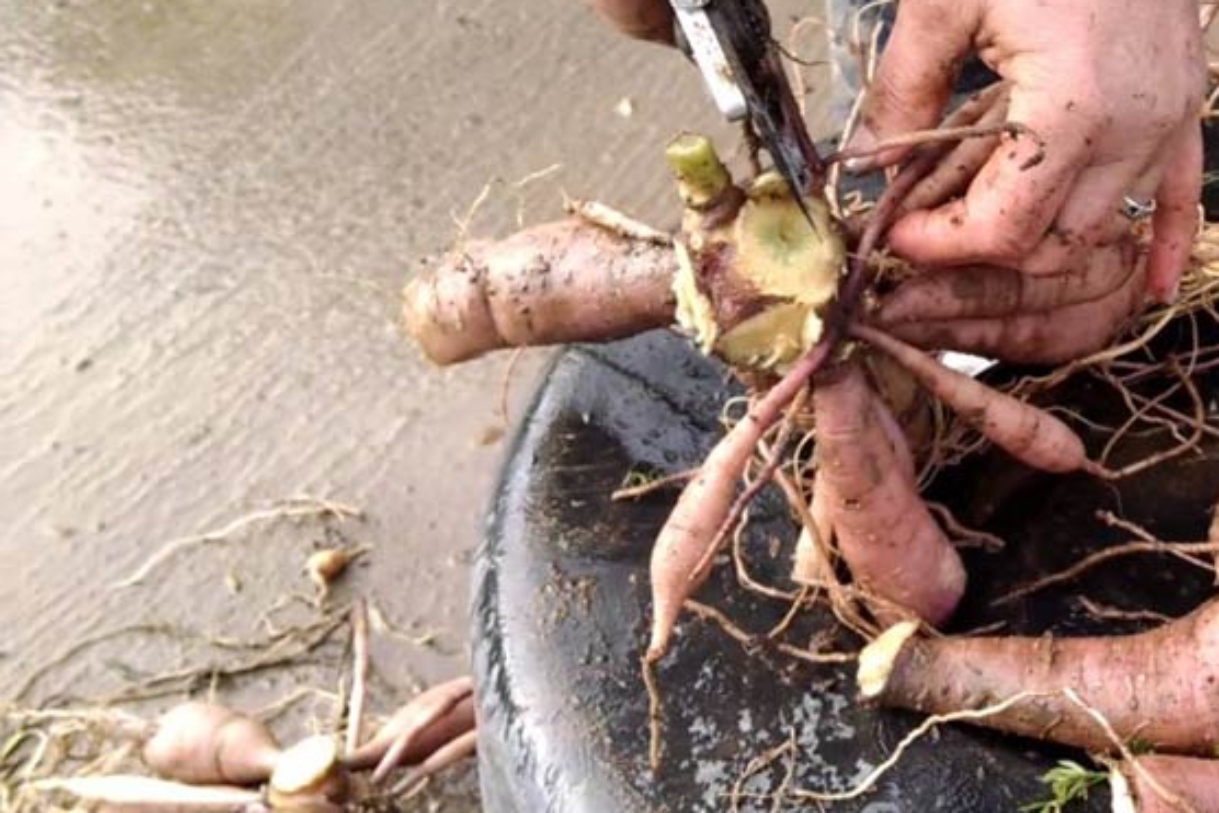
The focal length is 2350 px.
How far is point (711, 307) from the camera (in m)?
0.81
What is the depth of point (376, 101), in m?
1.67
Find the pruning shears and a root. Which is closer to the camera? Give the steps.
Pruning shears: pixel (713, 7), depth ≈ 77.2 cm
Root: pixel (237, 527), depth ≈ 130.5 cm
Depths: 77.2 < 130.5
Closer to the camera: pruning shears
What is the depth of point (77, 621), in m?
1.28
